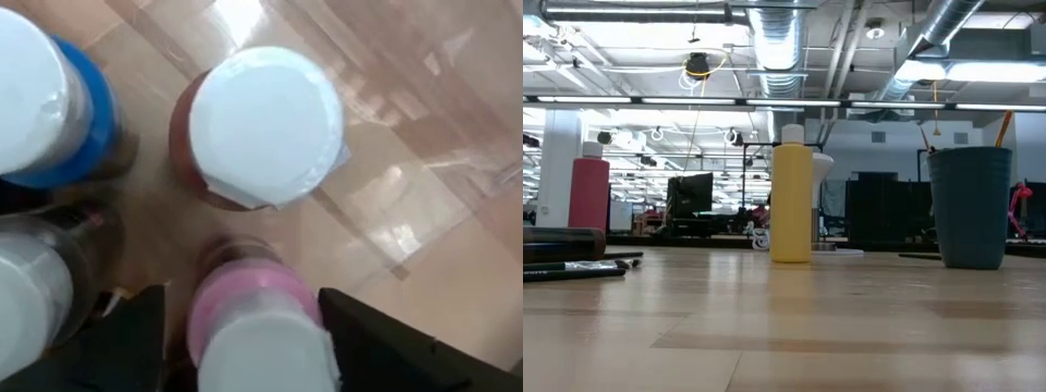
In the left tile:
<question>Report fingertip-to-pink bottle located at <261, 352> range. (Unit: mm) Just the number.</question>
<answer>36</answer>
